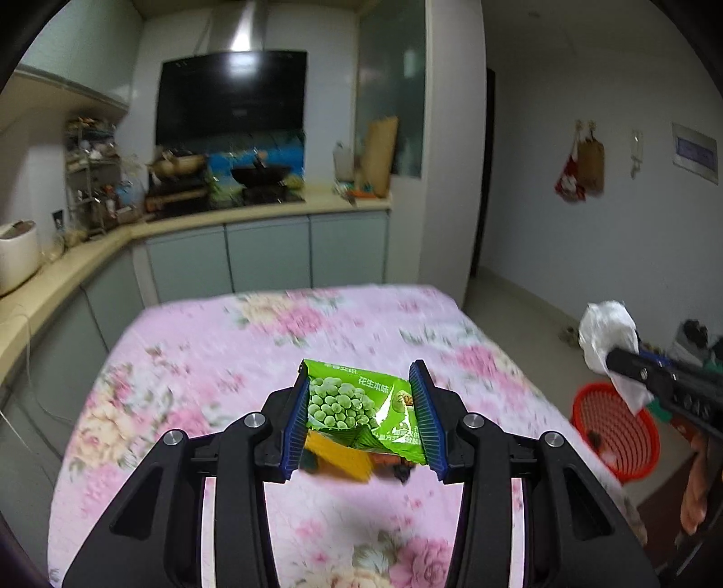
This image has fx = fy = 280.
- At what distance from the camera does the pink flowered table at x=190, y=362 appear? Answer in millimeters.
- Its depth is about 347 millimeters.
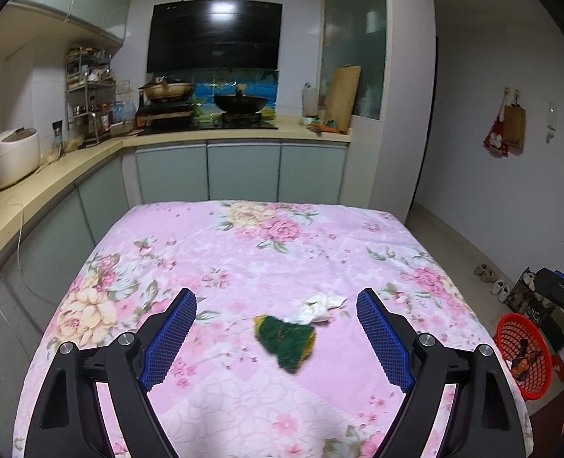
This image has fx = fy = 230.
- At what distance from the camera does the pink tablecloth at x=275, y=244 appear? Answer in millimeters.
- Its depth is about 406 millimeters.
